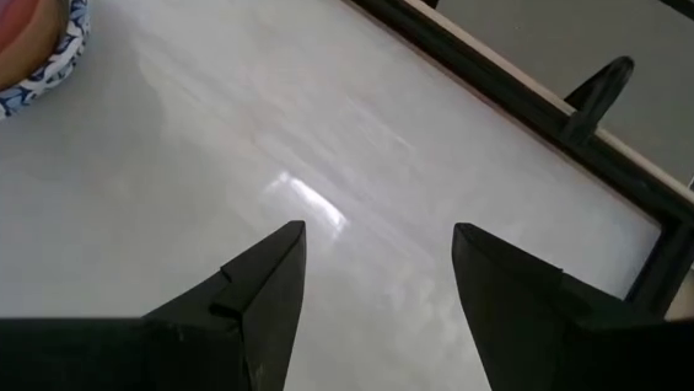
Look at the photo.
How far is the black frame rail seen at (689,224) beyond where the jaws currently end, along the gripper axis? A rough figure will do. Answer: The along-axis distance from the fingertips to the black frame rail seen at (689,224) works out to 20 cm.
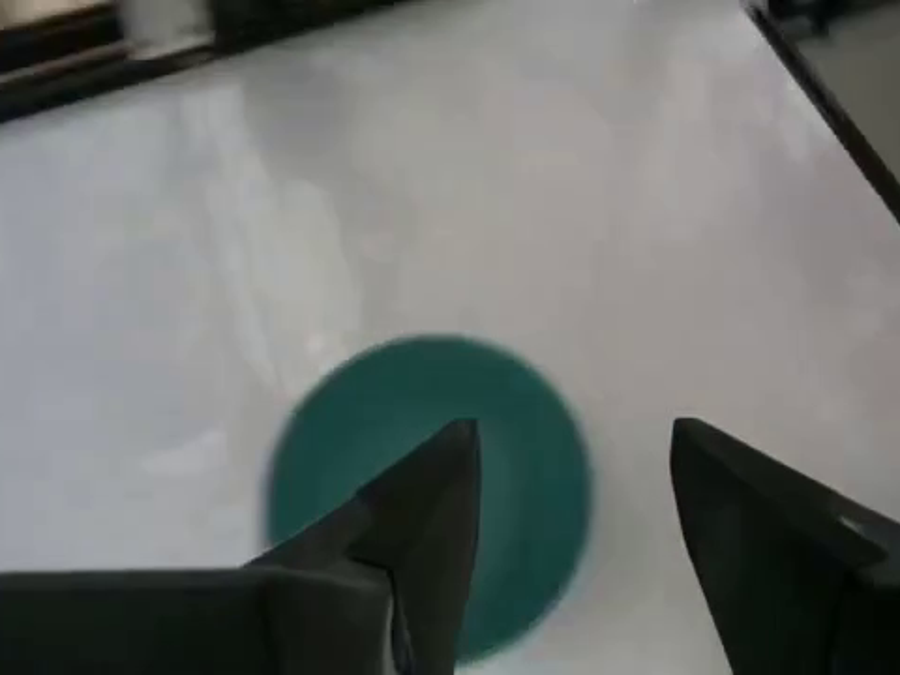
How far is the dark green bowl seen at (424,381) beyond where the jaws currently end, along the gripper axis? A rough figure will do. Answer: The along-axis distance from the fingertips to the dark green bowl seen at (424,381) works out to 21 cm.
